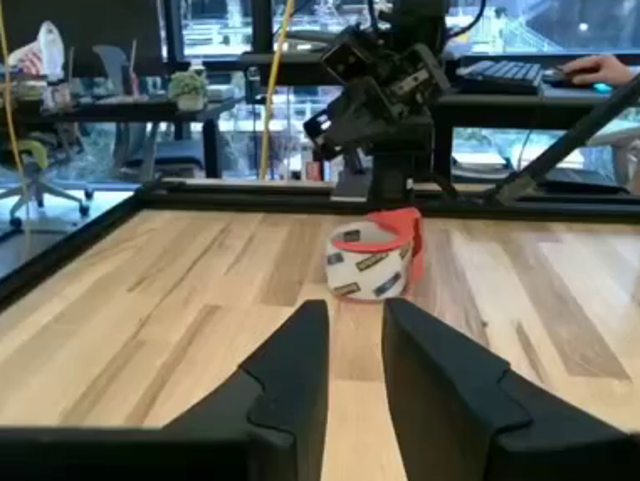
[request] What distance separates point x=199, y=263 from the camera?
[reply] That's 0.618 meters.
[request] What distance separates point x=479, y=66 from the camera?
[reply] That's 1.177 meters.
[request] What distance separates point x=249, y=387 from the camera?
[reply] That's 0.069 meters.
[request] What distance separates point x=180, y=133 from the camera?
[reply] That's 3.216 meters.
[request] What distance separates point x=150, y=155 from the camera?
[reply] That's 3.077 meters.
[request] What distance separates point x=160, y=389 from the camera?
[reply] That's 0.396 meters.
